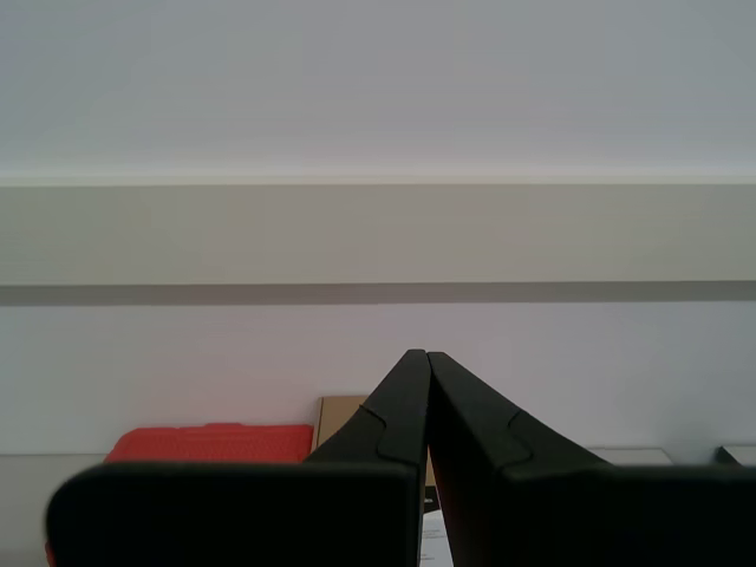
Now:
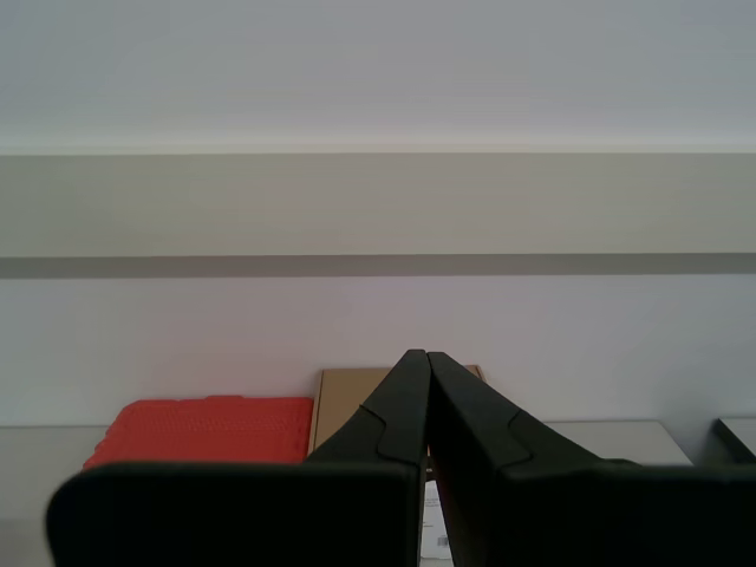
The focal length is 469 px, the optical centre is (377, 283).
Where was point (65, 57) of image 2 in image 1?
out of view
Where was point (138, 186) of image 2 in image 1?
out of view
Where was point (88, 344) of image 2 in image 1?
out of view
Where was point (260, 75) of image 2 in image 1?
out of view
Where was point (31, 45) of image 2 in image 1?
out of view
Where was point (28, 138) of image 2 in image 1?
out of view
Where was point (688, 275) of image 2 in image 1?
out of view
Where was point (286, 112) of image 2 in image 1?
out of view
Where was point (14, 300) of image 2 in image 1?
out of view
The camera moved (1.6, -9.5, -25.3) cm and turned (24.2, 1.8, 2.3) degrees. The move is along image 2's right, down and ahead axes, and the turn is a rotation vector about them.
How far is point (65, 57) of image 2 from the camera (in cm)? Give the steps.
Same point in image 1: out of view, so can't triangulate
Depth by eye ≈ 36.5 cm
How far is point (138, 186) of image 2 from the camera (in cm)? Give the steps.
Same point in image 1: out of view, so can't triangulate
Depth by eye ≈ 38.0 cm
